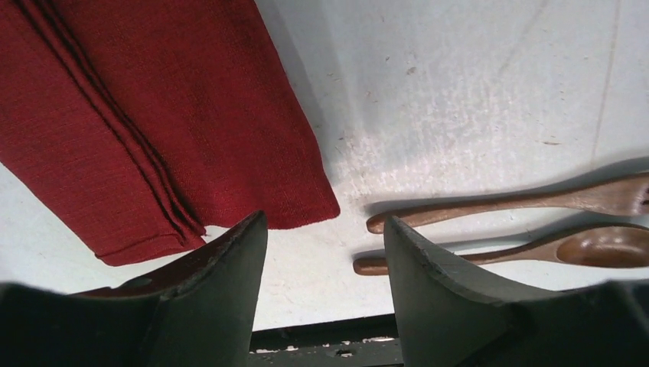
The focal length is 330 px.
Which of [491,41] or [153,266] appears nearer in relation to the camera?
[491,41]

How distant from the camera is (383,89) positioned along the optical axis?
0.144 metres

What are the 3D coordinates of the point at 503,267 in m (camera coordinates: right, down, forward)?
(0.108, 0.050, 0.199)

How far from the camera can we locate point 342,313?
24.3 centimetres

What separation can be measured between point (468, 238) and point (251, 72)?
0.148m

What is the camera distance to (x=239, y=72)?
0.139m

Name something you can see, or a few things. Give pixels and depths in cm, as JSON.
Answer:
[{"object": "table", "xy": [459, 92], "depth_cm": 14.2}, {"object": "fork", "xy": [536, 200], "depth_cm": 16.5}]

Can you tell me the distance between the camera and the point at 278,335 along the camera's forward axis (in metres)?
0.271

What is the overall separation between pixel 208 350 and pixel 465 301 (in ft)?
0.199

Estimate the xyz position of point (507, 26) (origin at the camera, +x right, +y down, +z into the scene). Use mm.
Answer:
(70, -61, 126)

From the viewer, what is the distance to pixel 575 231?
17.3 centimetres

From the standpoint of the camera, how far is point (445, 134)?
15.4cm

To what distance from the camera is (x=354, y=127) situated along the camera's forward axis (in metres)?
0.156

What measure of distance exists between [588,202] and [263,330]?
0.239 meters

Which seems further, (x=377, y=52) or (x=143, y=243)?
(x=143, y=243)

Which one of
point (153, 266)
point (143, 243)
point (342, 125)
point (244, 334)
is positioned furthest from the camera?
point (153, 266)

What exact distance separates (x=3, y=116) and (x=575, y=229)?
0.290 meters

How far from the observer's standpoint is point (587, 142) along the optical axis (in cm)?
15.1
